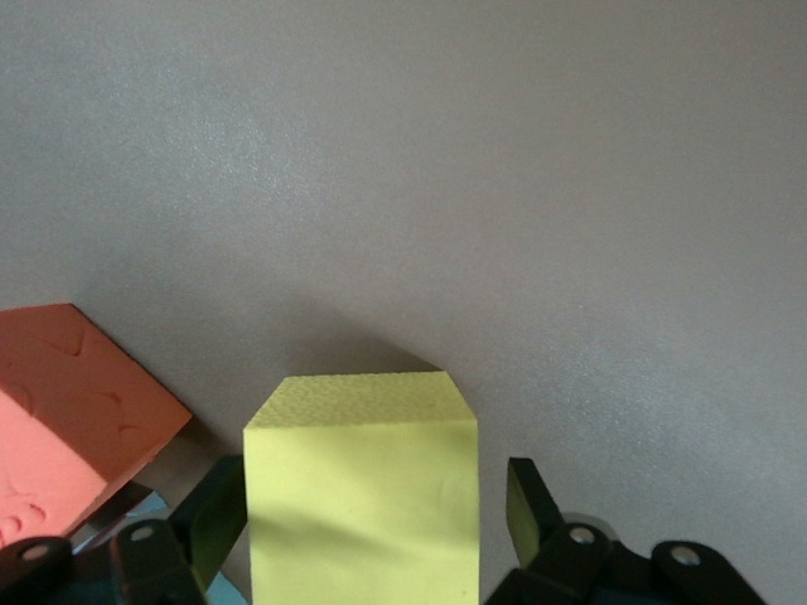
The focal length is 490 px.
Comparing distances from the fingertips to the orange block seen at (88, 416) and to the yellow block seen at (362, 472), the shorter one belongs to the yellow block.
